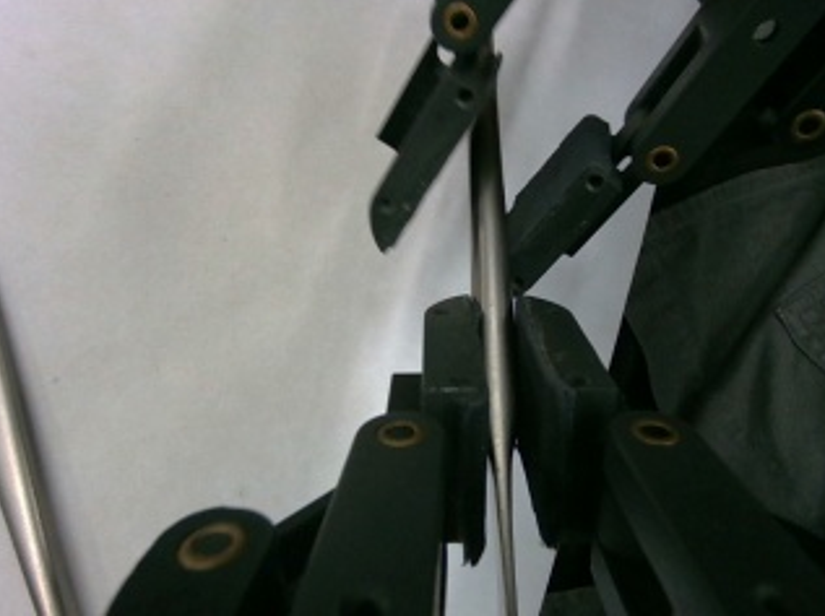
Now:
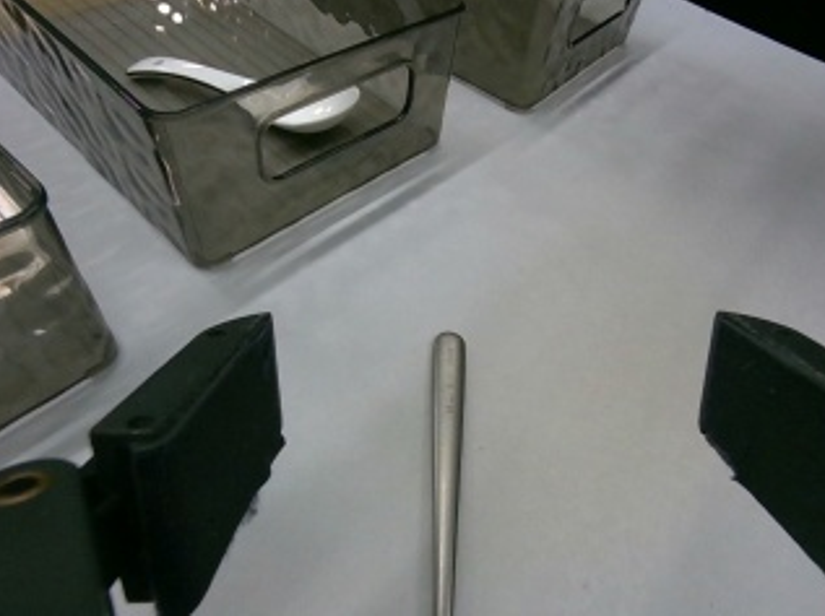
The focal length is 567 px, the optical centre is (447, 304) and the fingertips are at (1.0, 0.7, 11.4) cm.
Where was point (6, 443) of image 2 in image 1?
out of view
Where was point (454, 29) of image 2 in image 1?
out of view
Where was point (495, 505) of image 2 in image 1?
[96, 447]
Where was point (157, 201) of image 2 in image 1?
out of view
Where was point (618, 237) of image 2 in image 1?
out of view
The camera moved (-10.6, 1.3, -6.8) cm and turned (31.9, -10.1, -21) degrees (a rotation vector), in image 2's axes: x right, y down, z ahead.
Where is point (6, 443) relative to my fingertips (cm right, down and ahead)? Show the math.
Match in image 1: out of view, so can't triangulate
Estimated depth ≈ 18.4 cm
Right of the camera ≈ -14.5 cm
Down from the camera ≈ 4.6 cm
From the fingertips = (right, down, depth) − fingertips = (-14.5, 4.6, 18.4) − (1.0, 0.7, 11.4) = (-15.5, 3.9, 7.0) cm
Between the fingers? no
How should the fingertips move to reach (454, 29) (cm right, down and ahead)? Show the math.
Match in image 1: out of view, so can't triangulate
Estimated depth ≈ 25.7 cm
Right of the camera = (x − centre x) × depth ÷ focal length = (454 − 447) × 25.7 ÷ 567 = 0.3 cm
Down from the camera = (y − centre y) × depth ÷ focal length = (29 − 304) × 25.7 ÷ 567 = -12.5 cm
From the fingertips = (right, down, depth) − fingertips = (0.3, -12.5, 25.7) − (1.0, 0.7, 11.4) = (-0.7, -13.2, 14.3) cm
Between the fingers? no
